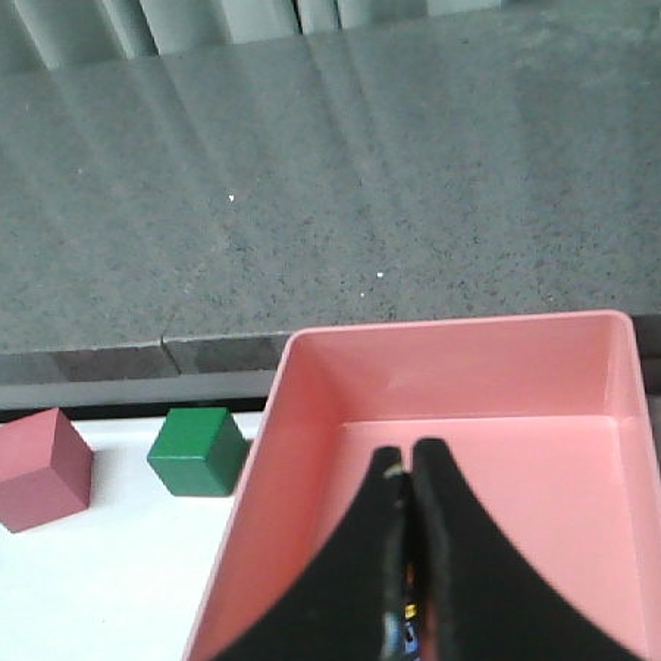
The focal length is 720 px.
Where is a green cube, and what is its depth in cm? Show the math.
Location: (199, 450)
Endpoints: (198, 409), (198, 495)
Apparent span = 495 − 409 = 86 px
Physical span ≈ 6.5 cm
Distance from the camera = focal length × physical span / apparent span = 720 × 6.5 / 86 = 54.4 cm
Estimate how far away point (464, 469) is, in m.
0.518
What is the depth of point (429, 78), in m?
0.825
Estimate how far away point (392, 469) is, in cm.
10.2
